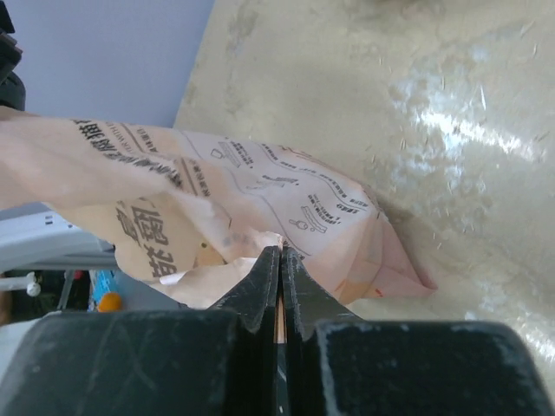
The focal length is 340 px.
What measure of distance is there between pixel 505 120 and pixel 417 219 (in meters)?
0.102

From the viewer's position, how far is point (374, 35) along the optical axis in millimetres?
358

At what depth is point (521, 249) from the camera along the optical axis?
240 millimetres

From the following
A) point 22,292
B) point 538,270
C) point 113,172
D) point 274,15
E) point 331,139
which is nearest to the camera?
point 113,172

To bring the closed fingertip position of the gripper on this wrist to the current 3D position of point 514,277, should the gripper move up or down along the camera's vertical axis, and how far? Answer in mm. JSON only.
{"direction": "down", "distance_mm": 28}

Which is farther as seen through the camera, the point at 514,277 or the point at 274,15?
the point at 274,15

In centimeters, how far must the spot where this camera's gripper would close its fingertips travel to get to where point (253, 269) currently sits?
3.7

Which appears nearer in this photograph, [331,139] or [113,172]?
[113,172]

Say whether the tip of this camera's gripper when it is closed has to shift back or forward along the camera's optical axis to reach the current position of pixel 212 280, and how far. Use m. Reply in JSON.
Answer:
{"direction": "forward", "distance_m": 0.027}

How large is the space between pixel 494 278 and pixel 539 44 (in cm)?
17.4

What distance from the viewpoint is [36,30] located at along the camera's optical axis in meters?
0.565

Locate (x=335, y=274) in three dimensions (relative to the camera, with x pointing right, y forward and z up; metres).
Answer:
(0.029, 0.193, -0.034)

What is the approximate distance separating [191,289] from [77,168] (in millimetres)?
86

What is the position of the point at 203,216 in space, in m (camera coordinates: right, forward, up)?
(-0.043, 0.180, -0.002)

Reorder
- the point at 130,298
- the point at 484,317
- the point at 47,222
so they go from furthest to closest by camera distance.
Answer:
the point at 130,298
the point at 47,222
the point at 484,317

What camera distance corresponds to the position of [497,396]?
0.029 meters

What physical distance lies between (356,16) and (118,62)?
0.487 metres

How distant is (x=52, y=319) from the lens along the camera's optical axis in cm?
3.5

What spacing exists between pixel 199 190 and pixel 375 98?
234 millimetres

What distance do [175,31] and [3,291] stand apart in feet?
4.357

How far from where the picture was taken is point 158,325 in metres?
0.034

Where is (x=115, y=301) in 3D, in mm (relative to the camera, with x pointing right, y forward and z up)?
(-390, 784, -203)

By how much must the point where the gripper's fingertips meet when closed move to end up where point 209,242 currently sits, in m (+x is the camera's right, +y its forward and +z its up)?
(-0.039, 0.033, 0.002)

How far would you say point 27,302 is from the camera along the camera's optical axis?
1.409 meters

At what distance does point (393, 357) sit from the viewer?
0.031 m

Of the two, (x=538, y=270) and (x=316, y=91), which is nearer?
(x=538, y=270)

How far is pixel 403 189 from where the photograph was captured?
0.313m
